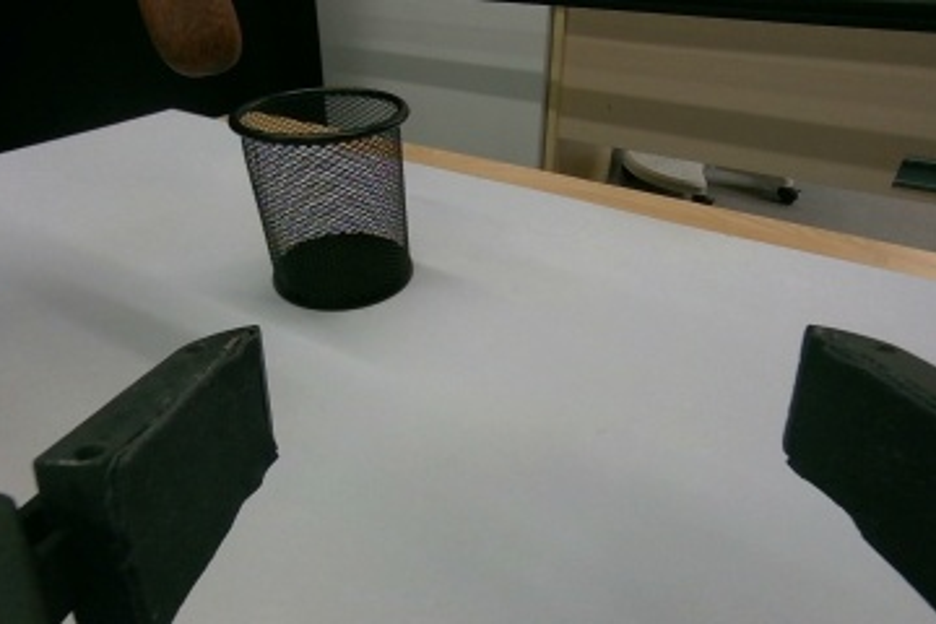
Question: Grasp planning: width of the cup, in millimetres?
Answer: roughly 75mm

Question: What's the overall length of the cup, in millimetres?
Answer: roughly 125mm

